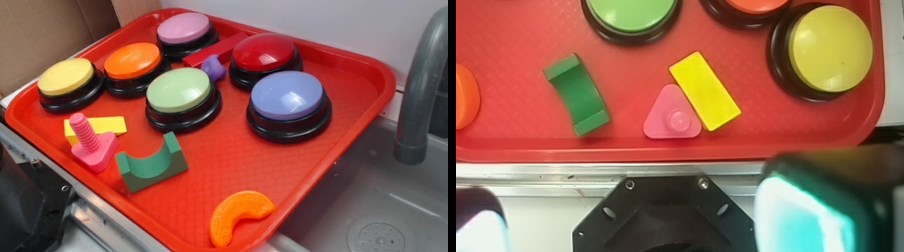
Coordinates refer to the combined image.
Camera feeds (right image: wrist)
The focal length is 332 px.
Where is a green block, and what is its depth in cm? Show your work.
Pixel: (577, 94)
Endpoints: (560, 61), (596, 129)
Size in the image = sqrt((596 - 560)^2 + (129 - 61)^2) = 77 px
Physical size: about 5.9 cm
Distance from the camera = focal length * physical size / size in the image = 332 * 5.9 / 77 = 25.4 cm
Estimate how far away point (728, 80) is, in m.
0.28
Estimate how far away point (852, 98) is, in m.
0.29
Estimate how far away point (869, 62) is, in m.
0.26
